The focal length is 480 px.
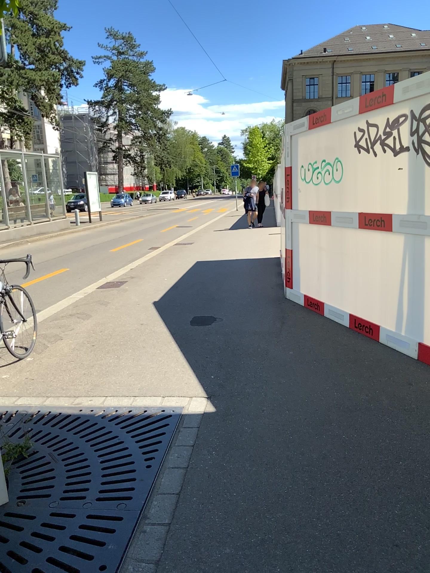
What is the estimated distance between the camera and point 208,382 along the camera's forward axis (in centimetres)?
360

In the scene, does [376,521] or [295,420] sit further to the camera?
[295,420]

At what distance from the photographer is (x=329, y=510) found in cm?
209

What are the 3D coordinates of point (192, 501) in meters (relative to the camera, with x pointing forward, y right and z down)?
(2.22, -0.11, 1.01)

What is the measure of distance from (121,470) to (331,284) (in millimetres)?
3162

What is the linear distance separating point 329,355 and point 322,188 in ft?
6.15

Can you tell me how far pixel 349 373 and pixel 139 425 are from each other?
1.59 m

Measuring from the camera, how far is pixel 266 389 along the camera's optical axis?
339 centimetres

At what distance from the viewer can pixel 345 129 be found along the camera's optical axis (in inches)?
174

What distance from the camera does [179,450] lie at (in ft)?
8.82

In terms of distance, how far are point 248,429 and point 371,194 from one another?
2.40 meters

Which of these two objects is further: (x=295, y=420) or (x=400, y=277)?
(x=400, y=277)

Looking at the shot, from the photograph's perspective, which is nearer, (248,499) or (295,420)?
(248,499)

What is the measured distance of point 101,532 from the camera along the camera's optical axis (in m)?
2.09

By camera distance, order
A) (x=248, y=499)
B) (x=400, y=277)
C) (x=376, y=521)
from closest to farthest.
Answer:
(x=376, y=521) < (x=248, y=499) < (x=400, y=277)

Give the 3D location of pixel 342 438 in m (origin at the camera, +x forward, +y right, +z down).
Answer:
(2.66, 0.71, 0.86)

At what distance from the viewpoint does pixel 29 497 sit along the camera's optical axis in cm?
235

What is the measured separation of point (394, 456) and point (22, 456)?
6.58ft

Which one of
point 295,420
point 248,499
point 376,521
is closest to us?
point 376,521

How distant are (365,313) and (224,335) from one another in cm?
136

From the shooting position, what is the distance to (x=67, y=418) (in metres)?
3.15

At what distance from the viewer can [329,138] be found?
4.69 metres

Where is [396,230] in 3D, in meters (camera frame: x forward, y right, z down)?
(3.86, 1.46, -0.44)
